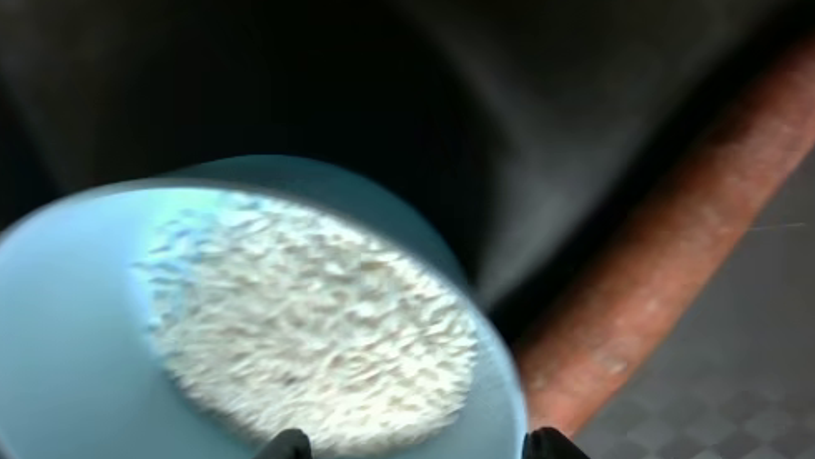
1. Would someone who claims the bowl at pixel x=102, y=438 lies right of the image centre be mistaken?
Yes
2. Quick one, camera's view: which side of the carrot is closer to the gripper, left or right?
Left
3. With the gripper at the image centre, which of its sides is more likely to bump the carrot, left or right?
Right
